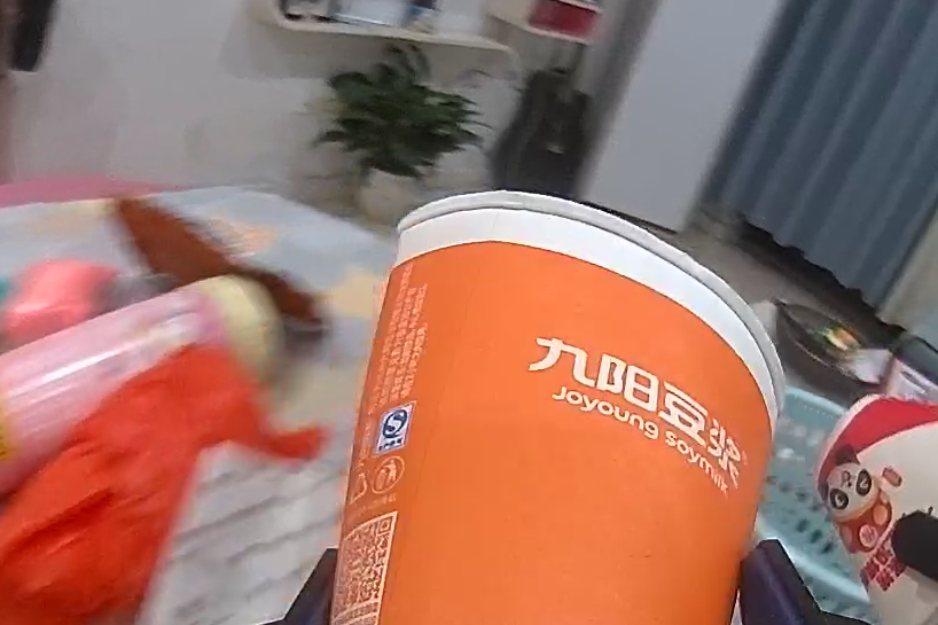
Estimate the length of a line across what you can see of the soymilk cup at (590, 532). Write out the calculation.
True size ≈ 6.0 cm
Edge pixels: (350, 478), (739, 566)
Size in the image = √((739 − 350)² + (566 − 478)²) = 399 px
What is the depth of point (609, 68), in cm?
277.2
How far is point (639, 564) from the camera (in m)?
0.09
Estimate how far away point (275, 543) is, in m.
0.18
